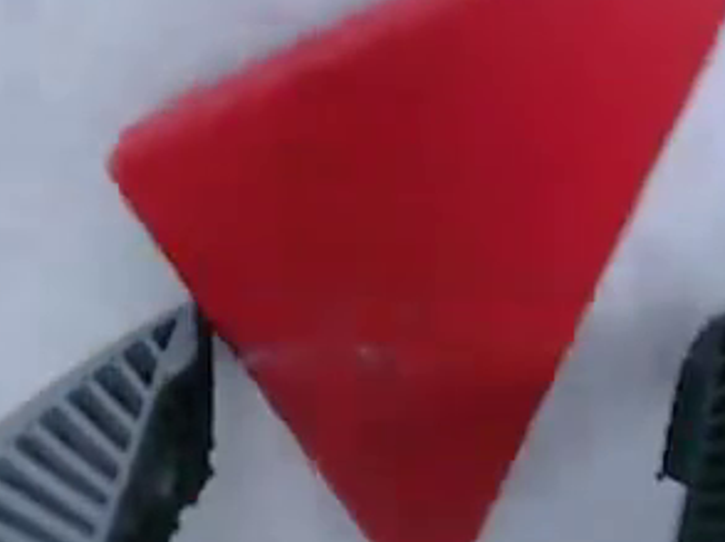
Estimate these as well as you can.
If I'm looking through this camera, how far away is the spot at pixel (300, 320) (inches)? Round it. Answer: 5 in
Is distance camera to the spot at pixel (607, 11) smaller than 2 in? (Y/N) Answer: N
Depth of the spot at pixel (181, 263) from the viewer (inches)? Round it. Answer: 4 in
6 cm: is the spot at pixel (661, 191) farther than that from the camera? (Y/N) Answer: Y
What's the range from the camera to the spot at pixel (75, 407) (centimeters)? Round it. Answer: 10 cm
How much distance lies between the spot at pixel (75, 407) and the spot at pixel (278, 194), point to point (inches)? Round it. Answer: 1 in
